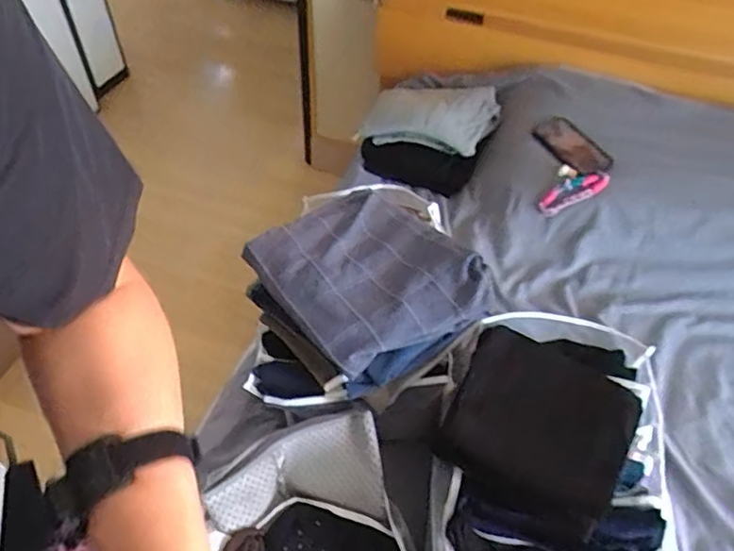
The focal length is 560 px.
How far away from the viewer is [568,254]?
45.93 inches

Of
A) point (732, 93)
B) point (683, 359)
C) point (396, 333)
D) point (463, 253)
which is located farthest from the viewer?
point (732, 93)

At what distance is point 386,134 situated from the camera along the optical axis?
4.328 feet

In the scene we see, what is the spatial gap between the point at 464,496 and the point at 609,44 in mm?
1569

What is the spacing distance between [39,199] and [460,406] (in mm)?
540

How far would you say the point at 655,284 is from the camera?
115.2cm

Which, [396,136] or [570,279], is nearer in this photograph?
[570,279]

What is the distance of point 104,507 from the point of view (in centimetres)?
32.7

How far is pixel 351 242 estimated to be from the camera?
0.825 meters

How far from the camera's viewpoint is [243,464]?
2.346 feet

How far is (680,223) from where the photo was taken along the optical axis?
1.165 m

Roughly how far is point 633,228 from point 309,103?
1.336 meters

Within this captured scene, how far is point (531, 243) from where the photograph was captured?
3.859ft

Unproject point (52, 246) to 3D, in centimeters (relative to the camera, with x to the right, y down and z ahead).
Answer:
(-16.9, -1.5, 30.2)

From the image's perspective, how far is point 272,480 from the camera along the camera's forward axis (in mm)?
721

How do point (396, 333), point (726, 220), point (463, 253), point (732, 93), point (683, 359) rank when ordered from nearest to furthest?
1. point (396, 333)
2. point (463, 253)
3. point (683, 359)
4. point (726, 220)
5. point (732, 93)

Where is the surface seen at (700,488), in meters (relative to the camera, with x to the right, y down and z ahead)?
(0.513, 0.327, 0.865)

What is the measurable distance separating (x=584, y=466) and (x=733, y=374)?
57.3 cm

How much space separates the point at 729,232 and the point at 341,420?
94.6 cm

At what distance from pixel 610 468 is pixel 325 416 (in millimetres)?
348

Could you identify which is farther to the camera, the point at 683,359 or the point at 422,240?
the point at 683,359

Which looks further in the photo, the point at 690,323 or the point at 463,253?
the point at 690,323

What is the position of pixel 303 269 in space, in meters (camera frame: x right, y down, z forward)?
(-0.086, -0.008, 0.760)
